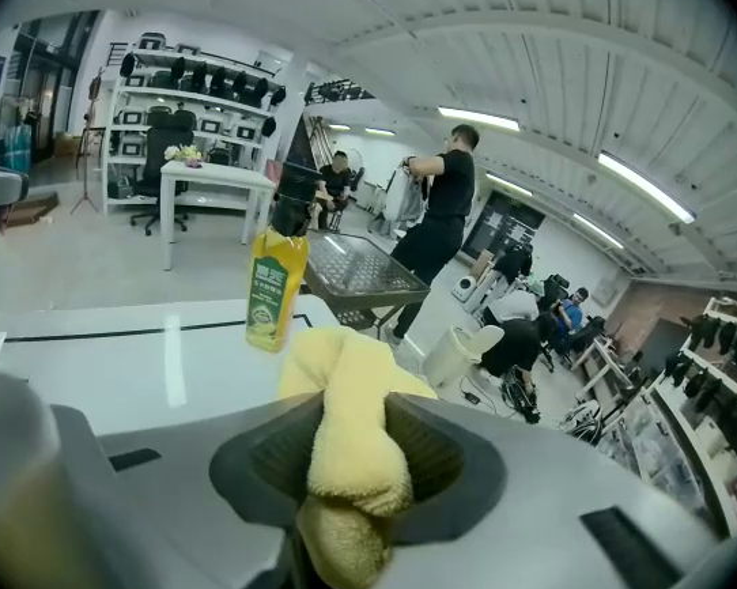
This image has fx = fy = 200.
[request] What's the depth to the surface at <495, 316>?
[reply] The surface at <495, 316> sits about 2.25 metres away.
[request] Give me the depth of the surface at <340, 176>.
[reply] Approximately 2.66 metres.
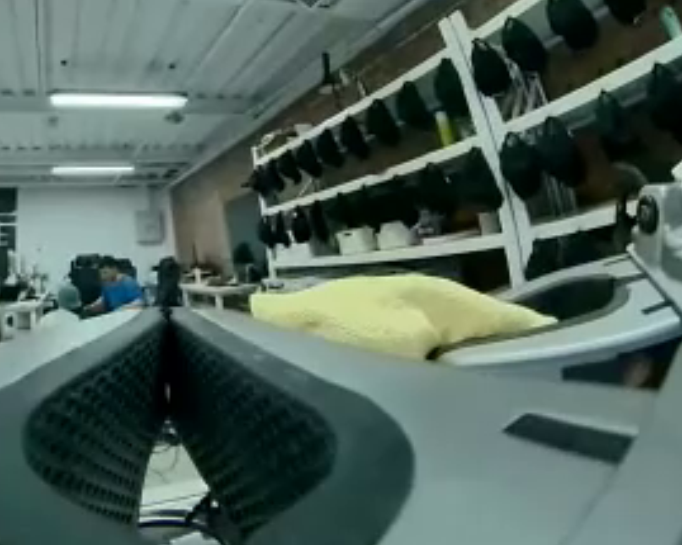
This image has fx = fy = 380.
[request] What's the depth to the surface at <341, 269>?
[reply] The surface at <341, 269> sits about 2.91 metres away.
[request] Give me the depth of the surface at <219, 290>.
[reply] Approximately 4.35 metres.
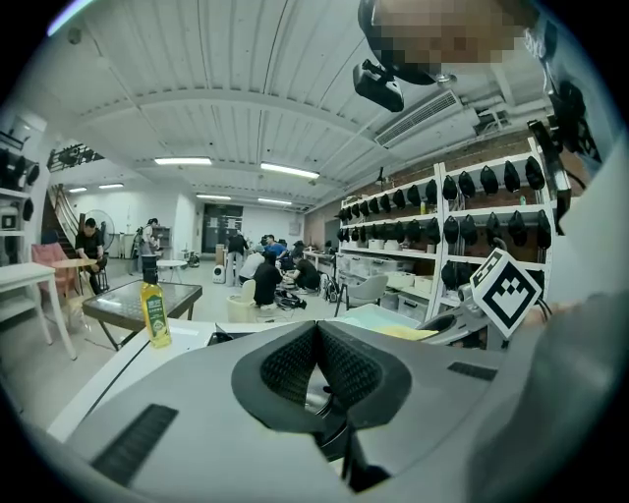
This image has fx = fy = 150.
[request] What's the depth to the surface at <294, 206>?
[reply] The surface at <294, 206> sits about 4.89 metres away.
[request] Give me the depth of the surface at <392, 168>.
[reply] Approximately 2.52 metres.
